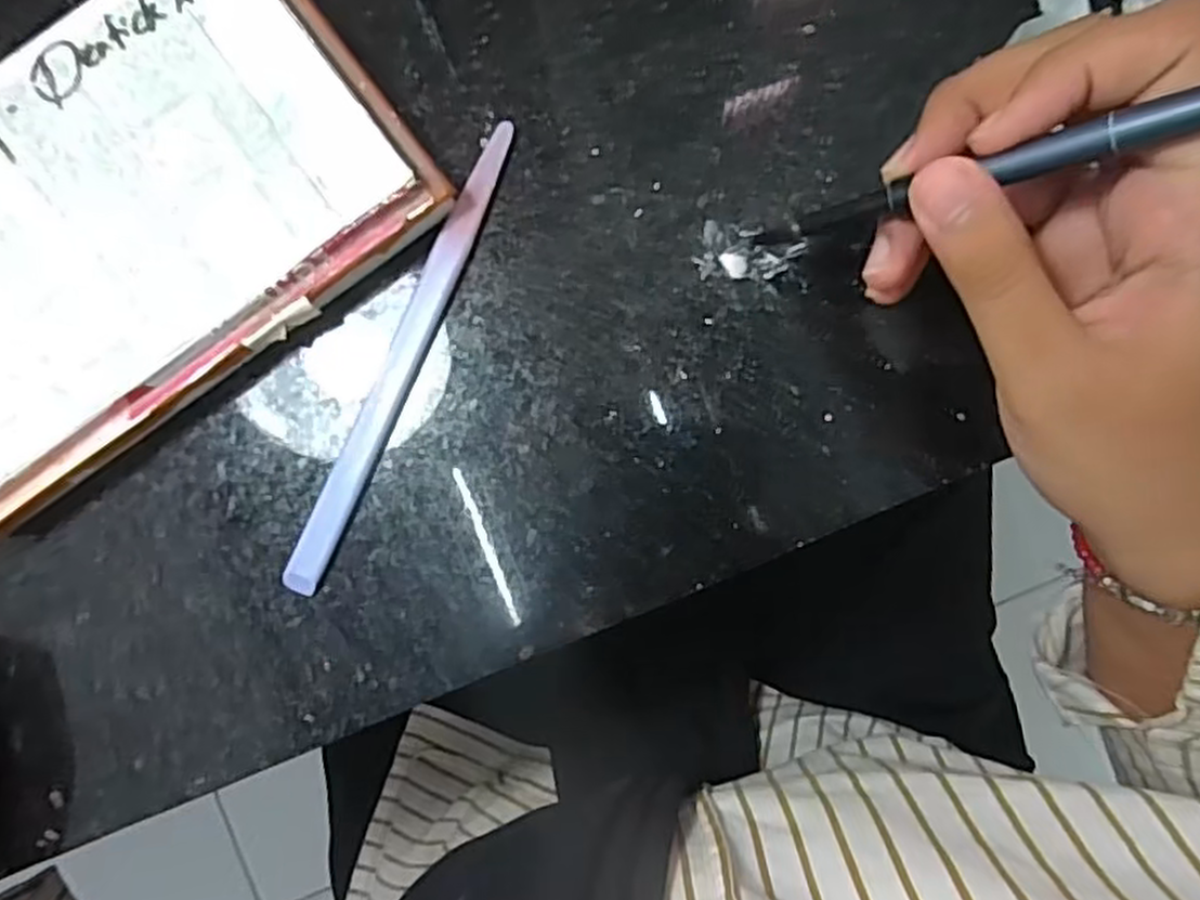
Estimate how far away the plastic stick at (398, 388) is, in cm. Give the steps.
Edge pixels: (511, 123), (296, 594)
Actual size ≈ 14.3 cm
Size in pixels = √((511 - 296)² + (594 - 123)²) = 518 px
Focal length ≈ 810 px
Depth = focal length × actual size / size in pixels = 810 × 14.3 / 518 = 22.4 cm
